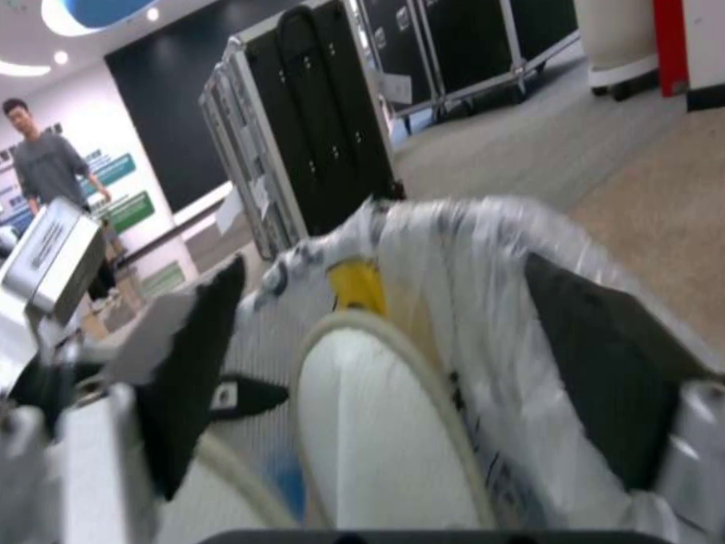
1. Between point (275, 58) and point (290, 360), which is further from where the shot was taken?
The farther one is point (275, 58).
2. How far does the camera sit from point (322, 75)? No need to be exact.
I'd estimate 1.4 m.
3. Point (479, 42) closer than 1 m to the lens? (yes/no)
no
4. Find the distance between point (275, 58) and point (479, 42). No need to be exact.
About 1.4 m.
5. Distance from point (290, 360) to point (711, 276)? No need to be exact.
Roughly 0.7 m in a straight line.
